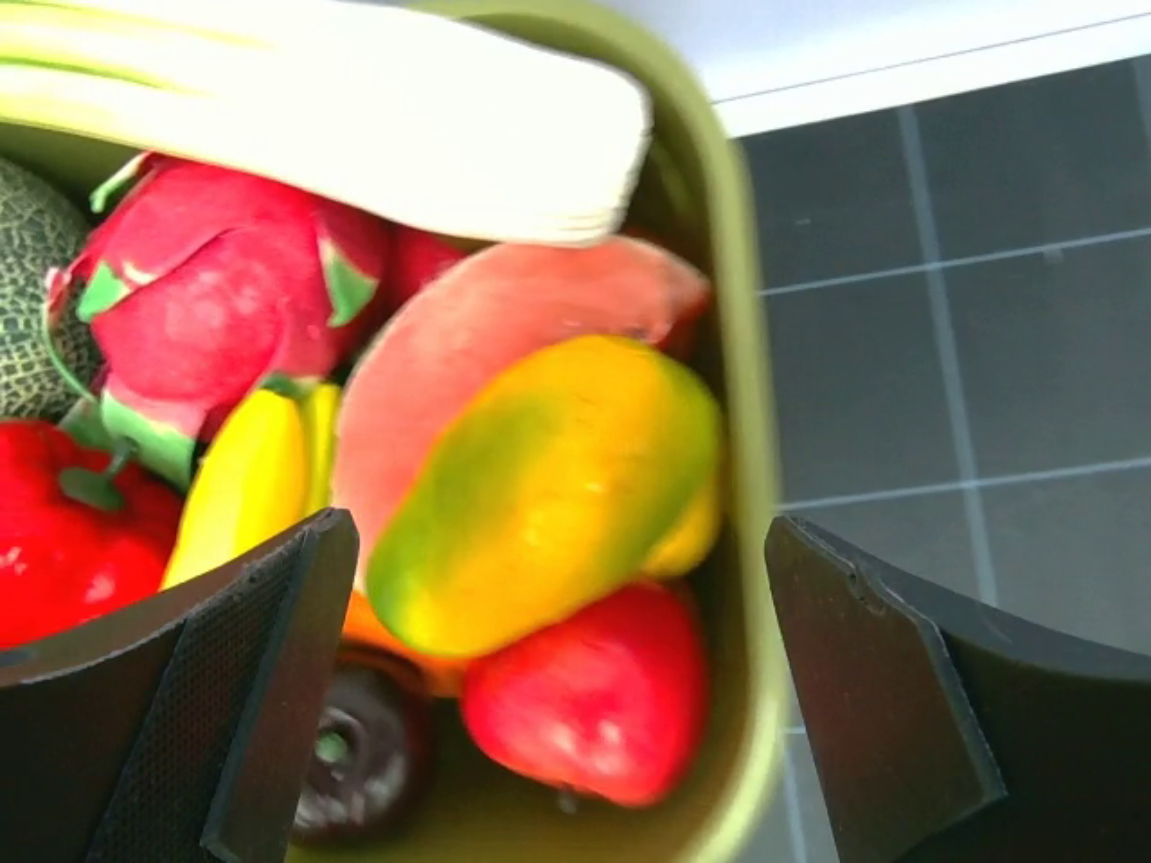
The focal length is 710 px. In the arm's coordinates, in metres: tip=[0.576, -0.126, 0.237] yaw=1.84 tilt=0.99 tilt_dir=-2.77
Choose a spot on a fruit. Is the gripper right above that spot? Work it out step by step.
Fruit: at (588, 709)
Spot straight below the gripper: (579, 520)
Error right in the image ≈ -0.003 m
Error up in the image ≈ -0.055 m
Image right, in the arm's axes = (cos(yaw), sin(yaw)) = (cos(1.84), sin(1.84)) = (-0.266, 0.964)
Image up, in the arm's axes = (-sin(yaw), cos(yaw)) = (-0.964, -0.266)
Move = error right · image right + error up · image up = -0.003 · (-0.266, 0.964) + (-0.055) · (-0.964, -0.266) = (0.054, 0.012) m
New position = tip + move = (0.576, -0.126) + (0.054, 0.012) = (0.630, -0.114) m
Length of the move = √(0.054² + 0.012²) = 0.055 m
Lined up (within 0.02 m)? 0.055 ≥ 0.02, so no
